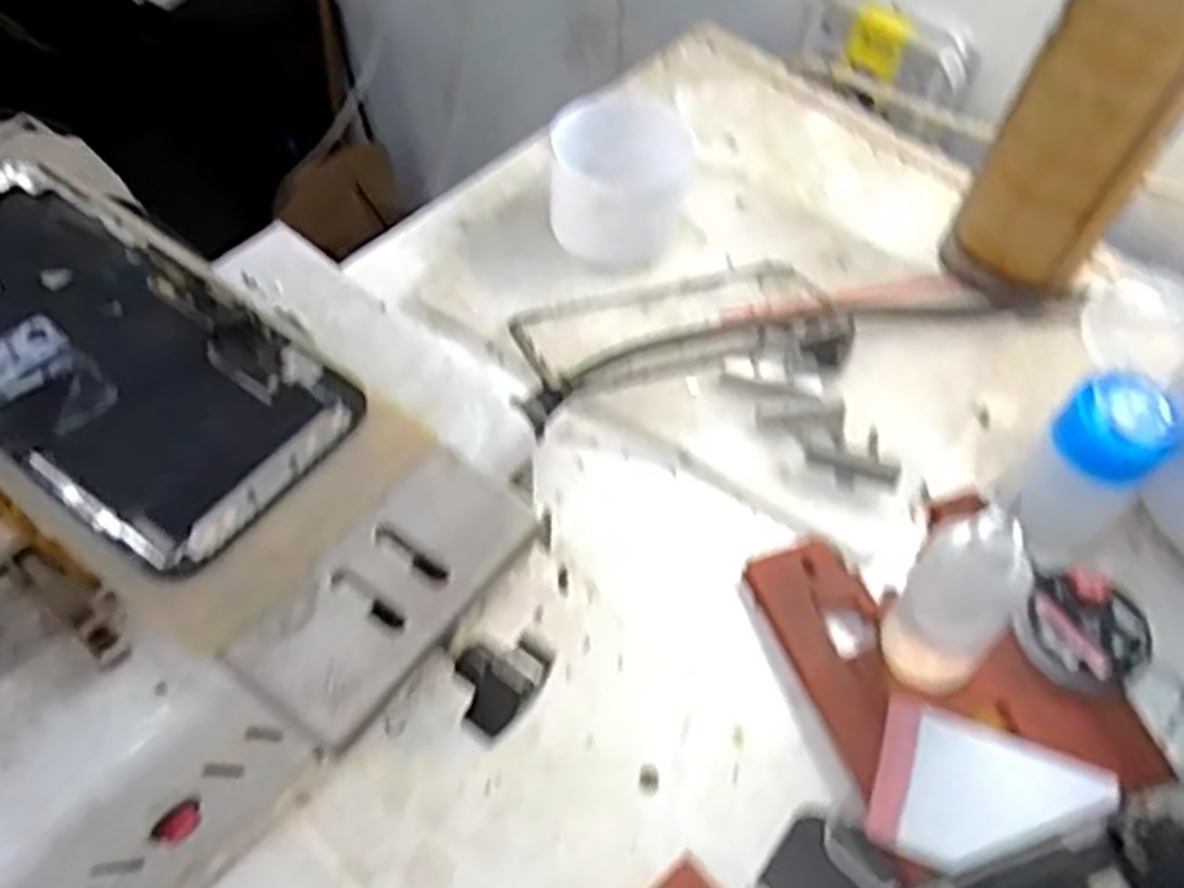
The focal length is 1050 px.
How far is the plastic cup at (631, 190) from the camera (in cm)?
49.8
